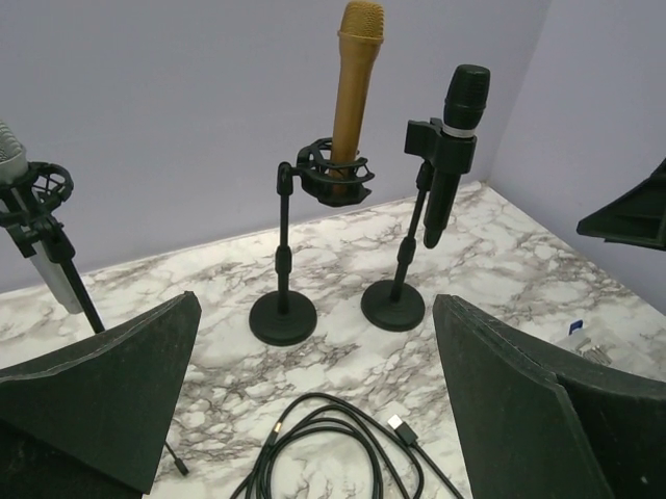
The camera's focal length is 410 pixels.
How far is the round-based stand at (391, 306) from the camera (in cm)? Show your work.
Physical size ≈ 10.9 cm
Edge pixels: (361, 306), (425, 306)
Size in the image = 425 - 361 = 64 px
Distance = focal length * physical size / size in the image = 410 * 10.9 / 64 = 69.8 cm
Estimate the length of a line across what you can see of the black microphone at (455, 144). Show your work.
Physical size ≈ 23.3 cm
Edge pixels: (433, 248), (473, 65)
Size in the image = sqrt((473 - 433)^2 + (248 - 65)^2) = 187 px
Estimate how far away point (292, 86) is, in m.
0.697
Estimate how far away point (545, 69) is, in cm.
87.3
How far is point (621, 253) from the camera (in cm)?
82.0
